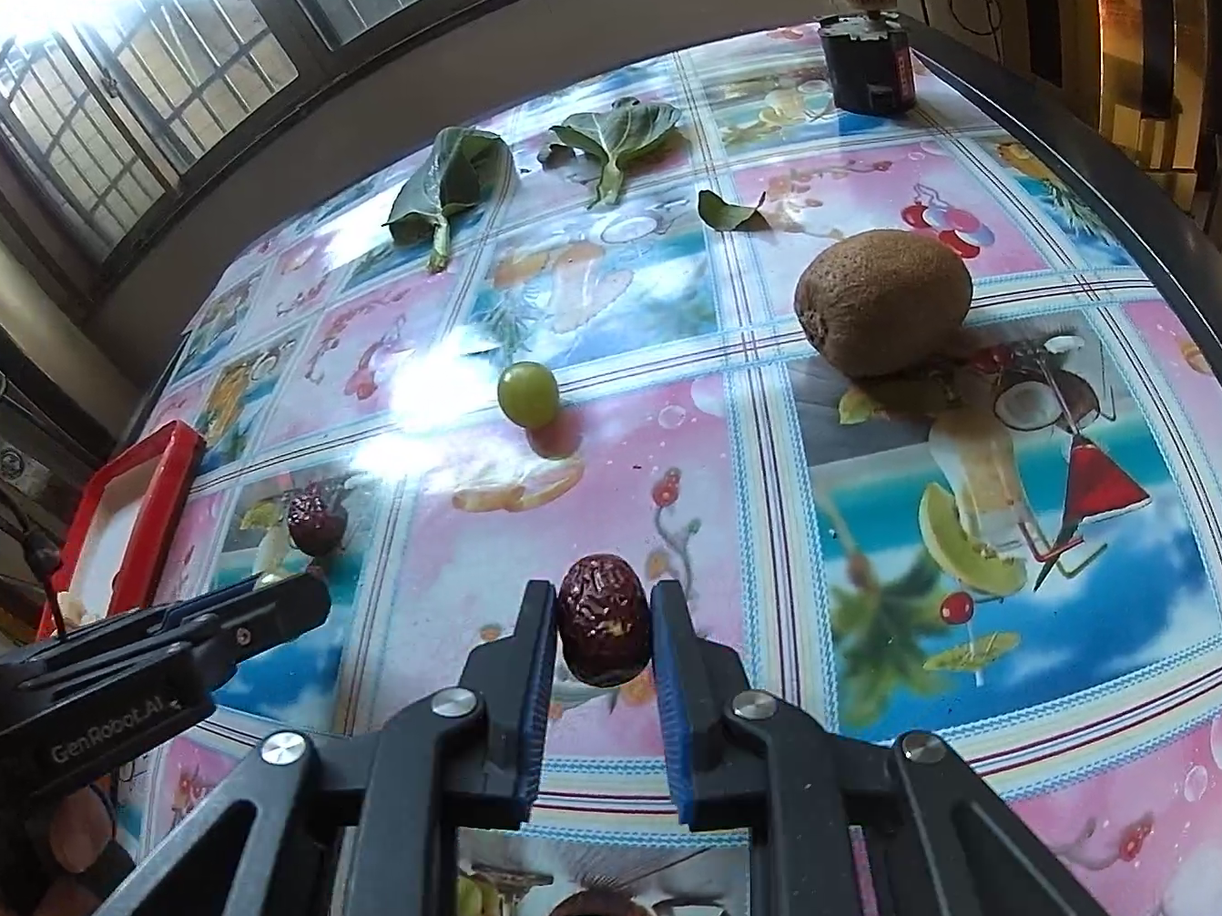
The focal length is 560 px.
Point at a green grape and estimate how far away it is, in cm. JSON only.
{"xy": [526, 387], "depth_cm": 20.0}
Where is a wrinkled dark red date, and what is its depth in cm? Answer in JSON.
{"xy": [603, 616], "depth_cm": 10.9}
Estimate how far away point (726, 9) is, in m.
0.861
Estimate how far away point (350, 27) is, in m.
1.002
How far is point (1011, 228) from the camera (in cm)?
17.9
